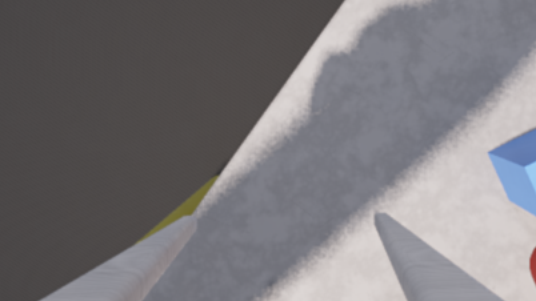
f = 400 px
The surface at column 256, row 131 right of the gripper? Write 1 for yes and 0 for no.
0
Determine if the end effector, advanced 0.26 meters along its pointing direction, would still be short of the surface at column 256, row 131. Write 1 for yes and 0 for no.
0
